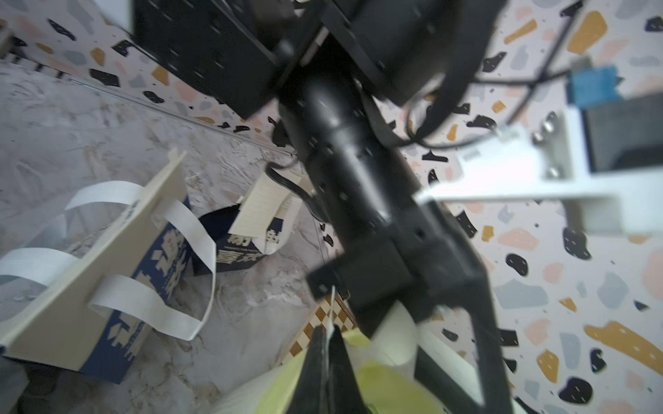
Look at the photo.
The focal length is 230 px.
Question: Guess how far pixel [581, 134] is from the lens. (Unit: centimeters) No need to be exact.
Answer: 8

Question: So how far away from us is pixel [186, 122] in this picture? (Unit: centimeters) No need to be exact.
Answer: 65

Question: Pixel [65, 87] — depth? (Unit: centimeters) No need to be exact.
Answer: 49

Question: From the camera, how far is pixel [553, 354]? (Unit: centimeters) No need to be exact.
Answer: 36

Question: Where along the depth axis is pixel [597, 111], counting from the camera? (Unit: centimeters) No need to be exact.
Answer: 8

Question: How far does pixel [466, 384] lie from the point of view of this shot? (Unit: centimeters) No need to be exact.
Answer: 11

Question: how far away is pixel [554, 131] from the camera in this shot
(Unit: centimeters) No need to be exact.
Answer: 9

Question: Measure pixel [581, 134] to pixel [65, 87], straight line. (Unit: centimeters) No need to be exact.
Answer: 79

